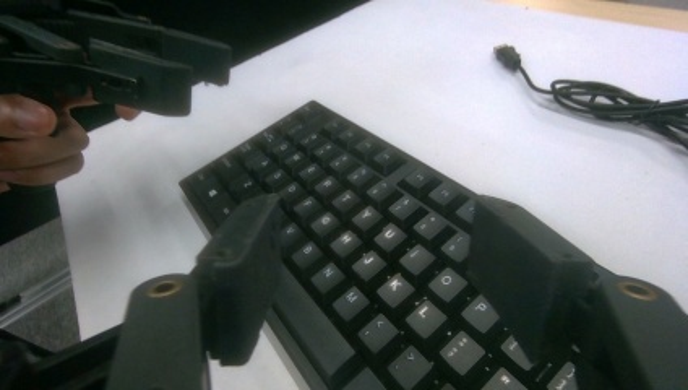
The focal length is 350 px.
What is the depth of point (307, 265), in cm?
18.2
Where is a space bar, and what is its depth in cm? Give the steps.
Location: (330, 353)
Opposite edges: (297, 341), (327, 316)
Size in the image = √((327 − 297)² + (341 − 316)²) = 39 px
Physical size ≈ 1.7 cm
Depth = focal length × physical size ÷ size in the image = 350 × 1.7 ÷ 39 = 15.3 cm
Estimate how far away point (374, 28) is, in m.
0.427
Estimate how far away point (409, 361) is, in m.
0.140
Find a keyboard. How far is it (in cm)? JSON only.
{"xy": [383, 320], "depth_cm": 15.4}
